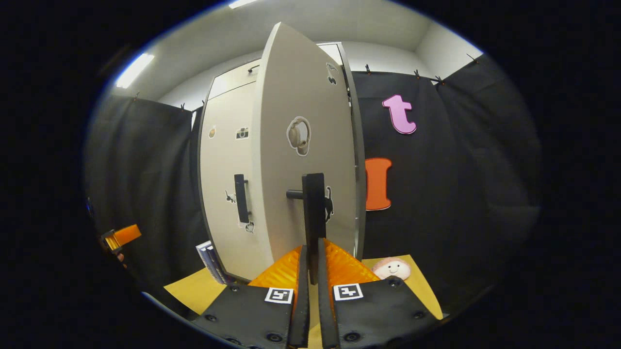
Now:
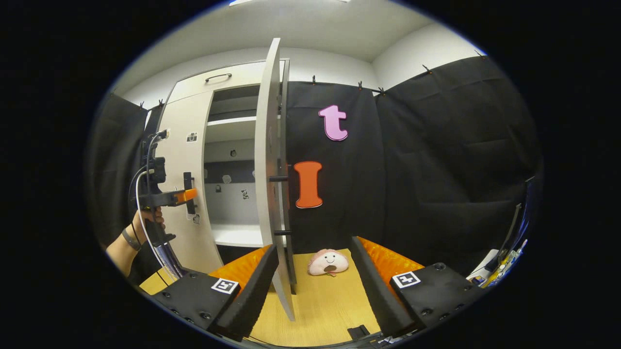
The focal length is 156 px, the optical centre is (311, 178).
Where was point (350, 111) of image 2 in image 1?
[414, 101]
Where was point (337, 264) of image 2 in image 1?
[400, 274]
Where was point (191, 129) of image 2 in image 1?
[240, 123]
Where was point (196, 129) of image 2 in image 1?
[245, 123]
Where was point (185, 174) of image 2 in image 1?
[236, 177]
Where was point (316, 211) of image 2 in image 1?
[386, 213]
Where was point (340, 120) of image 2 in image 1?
[406, 111]
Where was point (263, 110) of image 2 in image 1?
moved
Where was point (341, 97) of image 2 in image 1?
[401, 87]
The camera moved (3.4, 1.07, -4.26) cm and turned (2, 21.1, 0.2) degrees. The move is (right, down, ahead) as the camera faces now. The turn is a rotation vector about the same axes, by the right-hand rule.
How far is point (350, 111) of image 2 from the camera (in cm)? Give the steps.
Same point in image 1: (414, 101)
Lens distortion: too large to triangulate
Depth ≈ 50.2 cm
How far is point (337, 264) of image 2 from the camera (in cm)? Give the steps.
Same point in image 1: (400, 274)
Lens distortion: too large to triangulate
Depth ≈ 33.9 cm
